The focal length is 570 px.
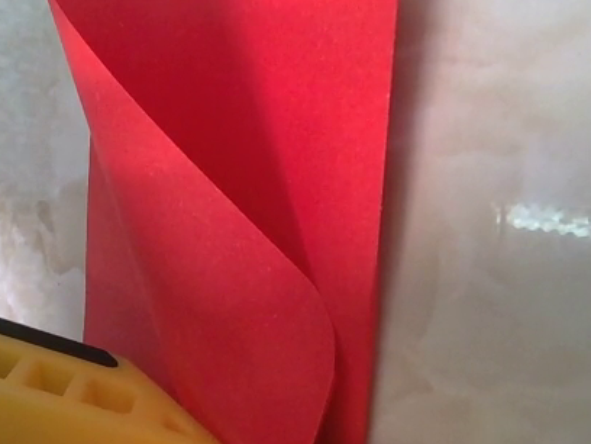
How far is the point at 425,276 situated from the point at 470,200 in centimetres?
1.2

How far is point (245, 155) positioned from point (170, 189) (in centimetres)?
1.6

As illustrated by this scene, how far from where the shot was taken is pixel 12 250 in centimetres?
18.6

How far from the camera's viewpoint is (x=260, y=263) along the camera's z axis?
91 millimetres

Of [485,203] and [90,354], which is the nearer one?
[485,203]

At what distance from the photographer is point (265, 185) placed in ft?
0.31

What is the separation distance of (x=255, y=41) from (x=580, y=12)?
0.05 meters

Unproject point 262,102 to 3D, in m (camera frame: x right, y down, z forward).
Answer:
(-0.005, -0.019, 0.094)

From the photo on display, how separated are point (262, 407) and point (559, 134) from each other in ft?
0.20

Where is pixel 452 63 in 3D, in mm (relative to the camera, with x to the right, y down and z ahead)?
(21, -21, 76)

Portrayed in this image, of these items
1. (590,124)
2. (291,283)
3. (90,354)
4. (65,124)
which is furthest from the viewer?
(65,124)

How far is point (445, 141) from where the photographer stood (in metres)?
0.08

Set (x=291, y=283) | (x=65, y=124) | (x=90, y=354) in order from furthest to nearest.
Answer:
(x=65, y=124)
(x=90, y=354)
(x=291, y=283)

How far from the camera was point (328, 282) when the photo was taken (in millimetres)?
86

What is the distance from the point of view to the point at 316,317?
0.09 metres

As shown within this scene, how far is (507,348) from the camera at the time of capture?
0.230ft

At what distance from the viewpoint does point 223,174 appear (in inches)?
3.85

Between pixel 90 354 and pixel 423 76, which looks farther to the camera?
pixel 90 354

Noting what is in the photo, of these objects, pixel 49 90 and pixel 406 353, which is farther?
pixel 49 90

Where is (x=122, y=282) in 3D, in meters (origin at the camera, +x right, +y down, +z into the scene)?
(-0.041, 0.014, 0.135)

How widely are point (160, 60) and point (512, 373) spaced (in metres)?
0.08

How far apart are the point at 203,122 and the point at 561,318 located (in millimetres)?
65

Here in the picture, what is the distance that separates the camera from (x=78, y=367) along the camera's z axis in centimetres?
10.7
